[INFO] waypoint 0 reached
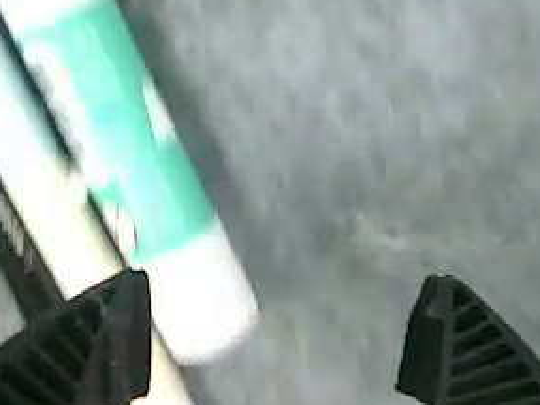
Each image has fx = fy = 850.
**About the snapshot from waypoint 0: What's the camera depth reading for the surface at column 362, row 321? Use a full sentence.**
Seen from the camera, the surface at column 362, row 321 lies at a depth of 19.4 cm.

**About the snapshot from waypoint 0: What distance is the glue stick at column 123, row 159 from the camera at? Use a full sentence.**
Relative to the camera, the glue stick at column 123, row 159 sits at a depth of 16.3 cm.

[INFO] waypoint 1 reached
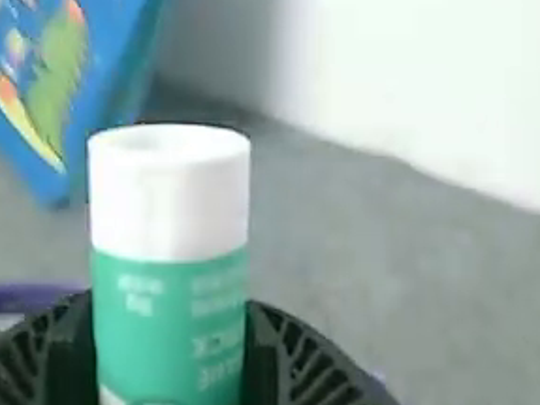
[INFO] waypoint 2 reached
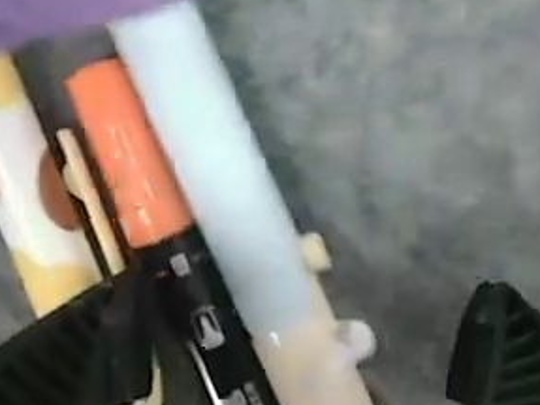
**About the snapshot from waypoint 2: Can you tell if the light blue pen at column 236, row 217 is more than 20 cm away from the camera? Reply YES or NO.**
NO

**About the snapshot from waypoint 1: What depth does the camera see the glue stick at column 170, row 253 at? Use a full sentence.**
The glue stick at column 170, row 253 has a depth from the camera of 10.6 cm.

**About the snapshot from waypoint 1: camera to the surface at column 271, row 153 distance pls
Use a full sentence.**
Measured from the camera, the surface at column 271, row 153 is 63.5 cm away.

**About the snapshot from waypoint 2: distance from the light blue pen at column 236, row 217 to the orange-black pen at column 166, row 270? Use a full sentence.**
The vector from the light blue pen at column 236, row 217 to the orange-black pen at column 166, row 270 has a length of 1.3 cm.

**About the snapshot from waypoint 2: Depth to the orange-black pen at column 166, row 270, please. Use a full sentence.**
The camera is separated from the orange-black pen at column 166, row 270 by 12.1 cm.

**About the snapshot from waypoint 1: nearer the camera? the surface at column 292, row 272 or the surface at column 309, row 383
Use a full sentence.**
Of the surface at column 292, row 272 and the surface at column 309, row 383, the lower depth value goes to the surface at column 309, row 383.

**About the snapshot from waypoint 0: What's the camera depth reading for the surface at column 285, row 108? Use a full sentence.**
Relative to the camera, the surface at column 285, row 108 sits at a depth of 18.2 cm.

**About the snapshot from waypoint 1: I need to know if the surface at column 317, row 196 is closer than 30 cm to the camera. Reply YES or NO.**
NO

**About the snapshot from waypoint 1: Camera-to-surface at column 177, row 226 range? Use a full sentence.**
The surface at column 177, row 226 is at a depth of 10.5 cm.

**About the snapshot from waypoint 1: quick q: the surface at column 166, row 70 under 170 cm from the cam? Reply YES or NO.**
YES

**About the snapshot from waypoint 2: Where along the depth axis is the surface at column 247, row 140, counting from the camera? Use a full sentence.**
The surface at column 247, row 140 has a depth from the camera of 11.9 cm.

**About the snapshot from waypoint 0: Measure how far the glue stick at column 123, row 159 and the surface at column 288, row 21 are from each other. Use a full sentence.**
The vector from the glue stick at column 123, row 159 to the surface at column 288, row 21 has a length of 4.7 cm.

